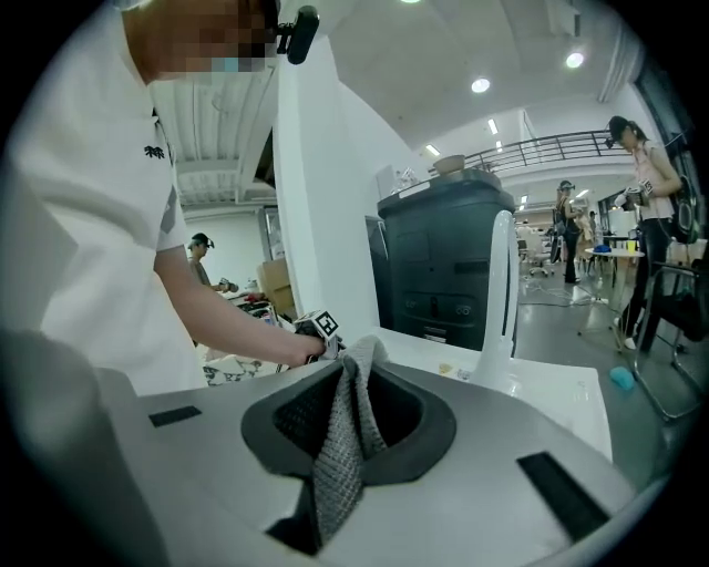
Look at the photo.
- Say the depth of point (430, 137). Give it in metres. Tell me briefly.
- 3.019 metres, roughly.
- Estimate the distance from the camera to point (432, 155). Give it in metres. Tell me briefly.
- Estimated at 3.274 metres.
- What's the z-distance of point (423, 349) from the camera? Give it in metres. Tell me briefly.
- 0.470 metres or so.
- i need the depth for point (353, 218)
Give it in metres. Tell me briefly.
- Somewhere near 0.602 metres.
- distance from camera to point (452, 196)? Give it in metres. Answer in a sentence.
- Point (452, 196) sits about 0.488 metres away.
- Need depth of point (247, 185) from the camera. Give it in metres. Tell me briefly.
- Around 2.402 metres.
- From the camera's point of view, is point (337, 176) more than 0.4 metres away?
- yes
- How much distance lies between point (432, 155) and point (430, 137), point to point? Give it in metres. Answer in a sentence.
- I'd say 0.429 metres.
